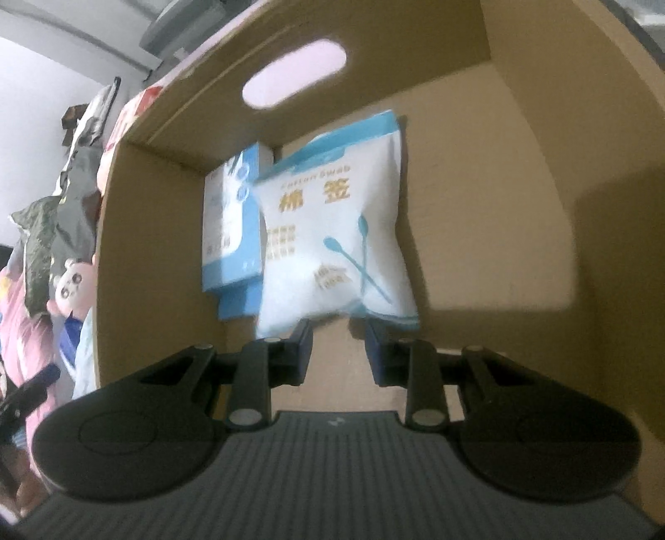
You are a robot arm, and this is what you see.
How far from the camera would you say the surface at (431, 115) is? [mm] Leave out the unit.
172
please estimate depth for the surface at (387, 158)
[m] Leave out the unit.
0.160
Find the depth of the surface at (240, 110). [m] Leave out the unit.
0.180
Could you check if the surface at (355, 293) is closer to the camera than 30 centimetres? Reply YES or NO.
YES
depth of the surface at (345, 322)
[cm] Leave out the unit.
18.3
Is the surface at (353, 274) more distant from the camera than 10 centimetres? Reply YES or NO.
YES
